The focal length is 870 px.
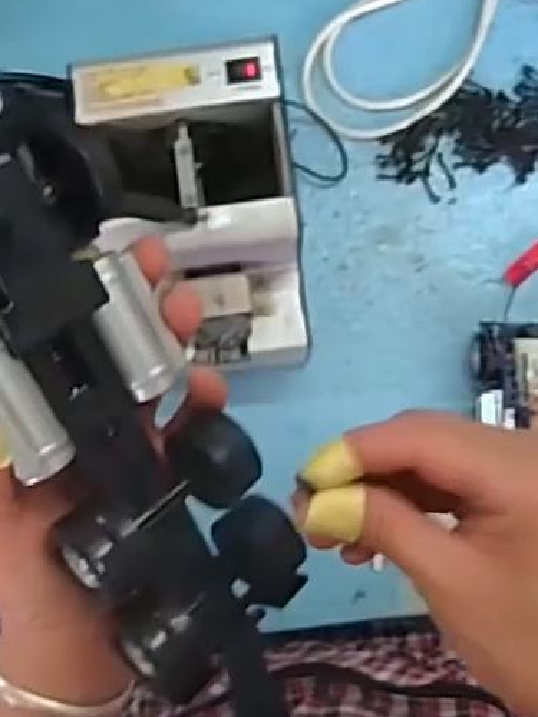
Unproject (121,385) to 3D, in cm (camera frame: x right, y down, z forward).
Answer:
(-5.1, 0.9, 29.9)

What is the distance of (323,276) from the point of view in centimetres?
64.7

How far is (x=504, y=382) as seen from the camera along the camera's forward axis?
60.0 cm

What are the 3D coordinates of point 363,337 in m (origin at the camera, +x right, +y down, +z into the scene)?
(0.069, -0.015, 0.641)

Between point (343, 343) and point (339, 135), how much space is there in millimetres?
156

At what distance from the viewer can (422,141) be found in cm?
65.5

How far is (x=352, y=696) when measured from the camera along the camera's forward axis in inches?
20.11

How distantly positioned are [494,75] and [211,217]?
282 mm

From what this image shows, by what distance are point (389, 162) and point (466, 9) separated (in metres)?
0.130

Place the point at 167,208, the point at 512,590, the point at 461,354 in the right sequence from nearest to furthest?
the point at 512,590 < the point at 167,208 < the point at 461,354

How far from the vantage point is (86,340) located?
287 mm

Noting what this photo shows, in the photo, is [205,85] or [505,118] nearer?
[205,85]

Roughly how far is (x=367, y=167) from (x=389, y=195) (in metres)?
0.027

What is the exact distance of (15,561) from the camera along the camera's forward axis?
28.1cm

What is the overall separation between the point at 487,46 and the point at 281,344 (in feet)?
0.945

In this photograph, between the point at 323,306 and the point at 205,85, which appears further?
the point at 323,306

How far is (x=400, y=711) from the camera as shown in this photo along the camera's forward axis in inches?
19.71

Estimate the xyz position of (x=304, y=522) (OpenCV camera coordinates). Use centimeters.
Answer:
(1.1, 5.0, 26.4)

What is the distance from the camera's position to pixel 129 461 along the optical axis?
301mm

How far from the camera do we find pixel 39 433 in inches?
10.73

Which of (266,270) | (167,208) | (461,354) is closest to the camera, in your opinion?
(167,208)

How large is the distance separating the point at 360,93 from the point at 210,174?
143 mm

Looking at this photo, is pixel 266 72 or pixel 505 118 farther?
pixel 505 118
